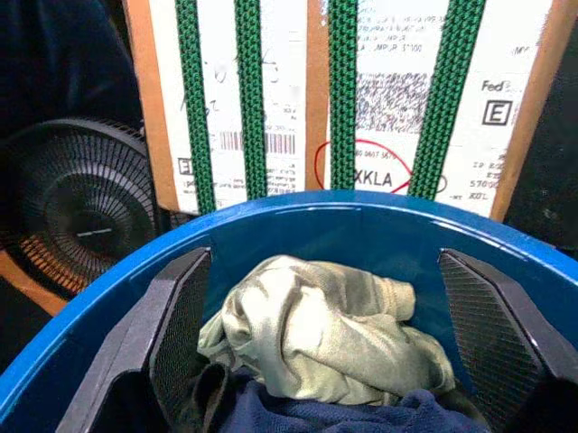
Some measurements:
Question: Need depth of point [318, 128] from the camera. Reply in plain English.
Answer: Depth: 8.8 inches.

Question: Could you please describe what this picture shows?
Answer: A gripper reaches into a blue tub holding crumpled cream and dark blue cloths, with green straps, cardboard bearing shipping labels and a black fan behind it.

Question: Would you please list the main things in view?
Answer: Blue tub, cream and navy cloths, labelled cardboard, green straps, black fan, gripper fingers

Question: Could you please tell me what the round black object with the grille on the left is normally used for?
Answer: It looks like a fan, which is normally used to move air and keep people or things cool.

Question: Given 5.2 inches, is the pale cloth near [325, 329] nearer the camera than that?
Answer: Nope.

